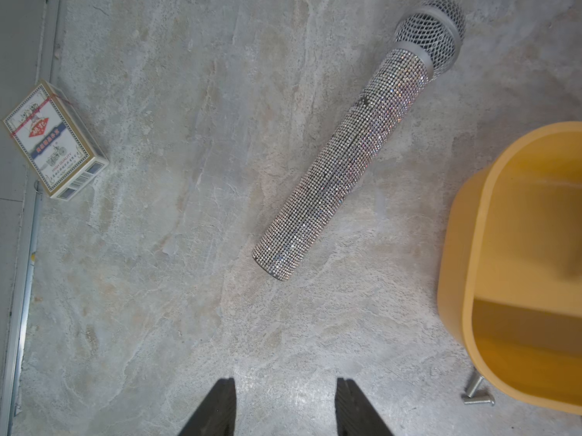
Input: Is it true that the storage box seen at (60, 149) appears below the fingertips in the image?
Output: No.
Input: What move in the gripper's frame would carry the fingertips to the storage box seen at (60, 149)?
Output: Move the gripper 8.2 inches left, 2.0 inches up and 7.4 inches forward.
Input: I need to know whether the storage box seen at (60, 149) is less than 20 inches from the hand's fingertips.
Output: yes
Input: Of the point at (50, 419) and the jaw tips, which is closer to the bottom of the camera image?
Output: The point at (50, 419) is nearer the bottom of the camera image than the jaw tips.
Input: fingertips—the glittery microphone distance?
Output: Estimated at 8.8 inches.
